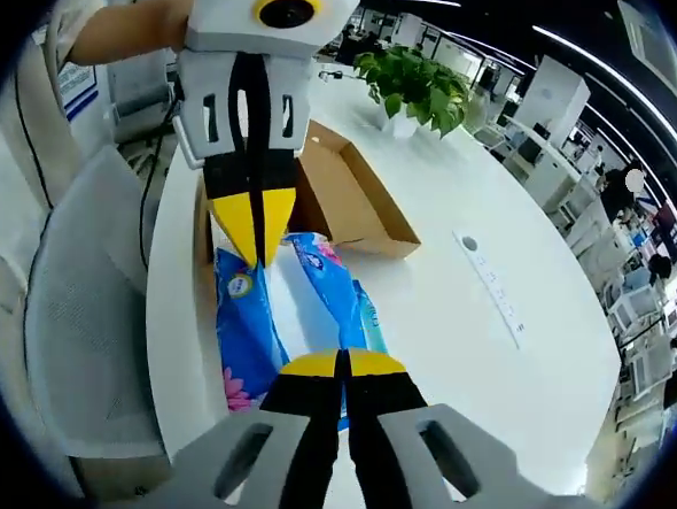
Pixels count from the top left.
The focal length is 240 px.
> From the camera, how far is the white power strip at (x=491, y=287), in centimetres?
40.3
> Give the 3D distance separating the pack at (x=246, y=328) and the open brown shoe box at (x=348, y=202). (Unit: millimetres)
296
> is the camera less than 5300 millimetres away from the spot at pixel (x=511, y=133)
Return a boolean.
true
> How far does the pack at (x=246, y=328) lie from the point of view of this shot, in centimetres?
11.9
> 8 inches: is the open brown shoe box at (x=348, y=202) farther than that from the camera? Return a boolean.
true
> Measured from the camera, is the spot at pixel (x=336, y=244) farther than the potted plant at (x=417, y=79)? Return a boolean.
false
